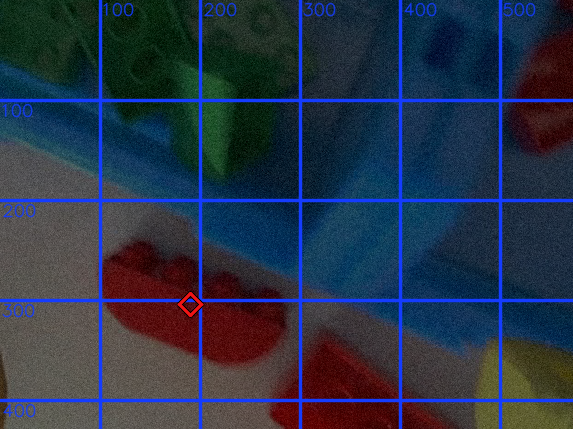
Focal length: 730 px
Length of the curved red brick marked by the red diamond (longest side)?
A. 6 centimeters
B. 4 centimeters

A.

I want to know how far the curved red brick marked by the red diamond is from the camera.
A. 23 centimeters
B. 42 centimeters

A.

